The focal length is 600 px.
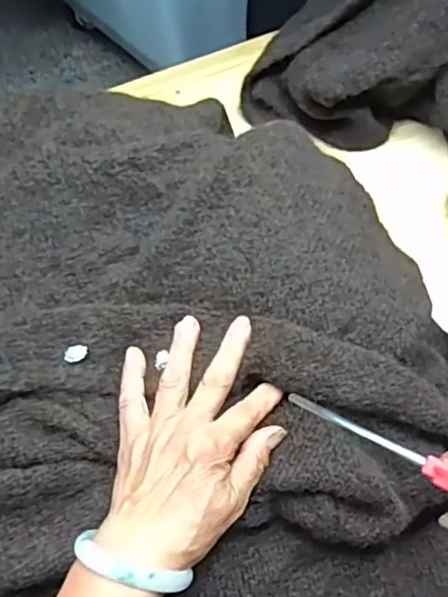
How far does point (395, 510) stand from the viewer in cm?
39.4

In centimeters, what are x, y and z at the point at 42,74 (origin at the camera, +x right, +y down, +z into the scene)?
(-49.8, -62.1, 184.3)

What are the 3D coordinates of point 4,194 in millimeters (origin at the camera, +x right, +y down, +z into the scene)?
(-162, -76, 485)

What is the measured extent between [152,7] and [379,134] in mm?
819

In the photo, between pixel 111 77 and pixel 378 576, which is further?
pixel 111 77

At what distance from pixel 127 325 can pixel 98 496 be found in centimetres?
11.5

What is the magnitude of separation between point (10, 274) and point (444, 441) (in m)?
0.34

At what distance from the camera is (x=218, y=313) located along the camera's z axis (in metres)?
0.43

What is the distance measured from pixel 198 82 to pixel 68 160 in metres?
0.45

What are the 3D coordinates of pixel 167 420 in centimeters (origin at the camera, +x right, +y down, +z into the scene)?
(-3.5, 7.9, 39.0)

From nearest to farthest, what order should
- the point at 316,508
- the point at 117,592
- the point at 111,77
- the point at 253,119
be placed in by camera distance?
the point at 117,592 → the point at 316,508 → the point at 253,119 → the point at 111,77

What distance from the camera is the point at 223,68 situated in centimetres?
88.1

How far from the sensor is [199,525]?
0.35 m

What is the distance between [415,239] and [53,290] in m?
0.48

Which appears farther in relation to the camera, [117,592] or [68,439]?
[68,439]

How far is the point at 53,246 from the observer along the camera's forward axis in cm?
46.3

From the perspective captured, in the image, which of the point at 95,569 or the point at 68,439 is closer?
the point at 95,569

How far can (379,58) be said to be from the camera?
700mm

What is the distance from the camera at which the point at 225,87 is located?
33.36 inches

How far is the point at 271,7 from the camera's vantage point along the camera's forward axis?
937mm

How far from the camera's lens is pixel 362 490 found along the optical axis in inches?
15.01

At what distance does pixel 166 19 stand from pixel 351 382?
123.1cm

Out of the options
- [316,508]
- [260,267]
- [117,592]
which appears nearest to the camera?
[117,592]
